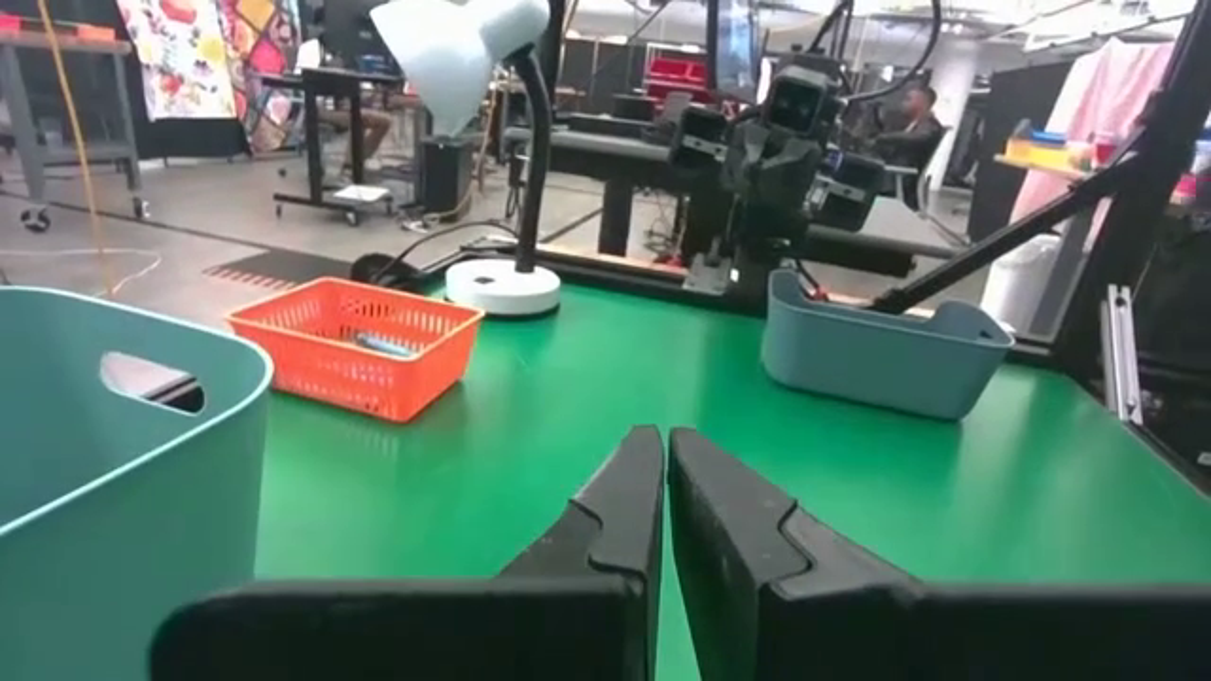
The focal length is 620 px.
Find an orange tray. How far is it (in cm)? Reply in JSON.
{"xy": [322, 303], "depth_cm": 51.3}
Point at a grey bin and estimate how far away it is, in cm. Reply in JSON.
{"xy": [901, 362], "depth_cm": 51.7}
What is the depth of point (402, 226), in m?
4.277
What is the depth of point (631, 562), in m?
0.061
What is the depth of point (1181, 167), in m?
0.595
